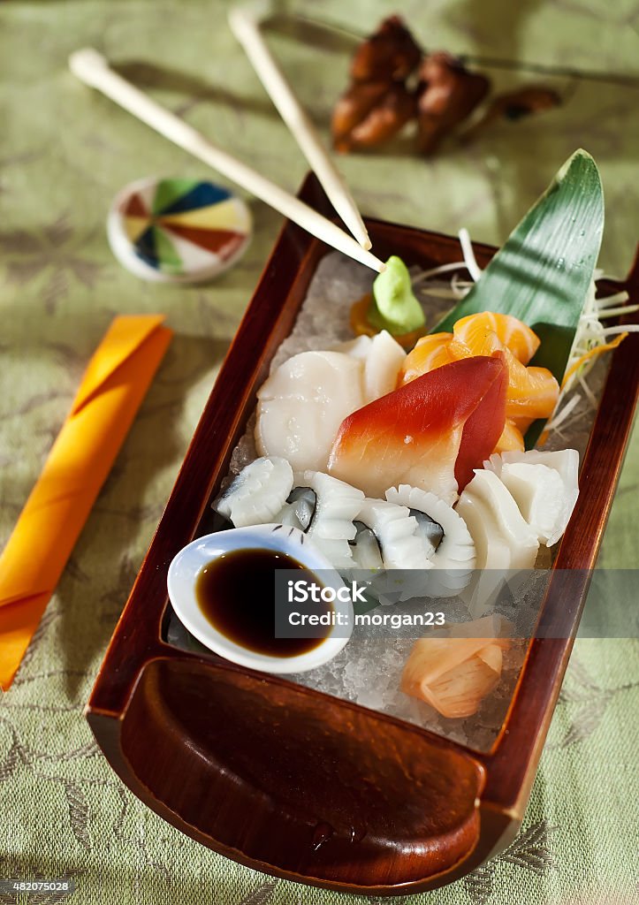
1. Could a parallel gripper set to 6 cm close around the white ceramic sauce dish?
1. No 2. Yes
1.
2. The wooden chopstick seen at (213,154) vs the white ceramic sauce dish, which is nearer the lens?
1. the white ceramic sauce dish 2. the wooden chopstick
1.
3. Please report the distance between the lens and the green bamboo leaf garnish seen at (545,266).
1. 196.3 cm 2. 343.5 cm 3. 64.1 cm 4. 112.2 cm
3.
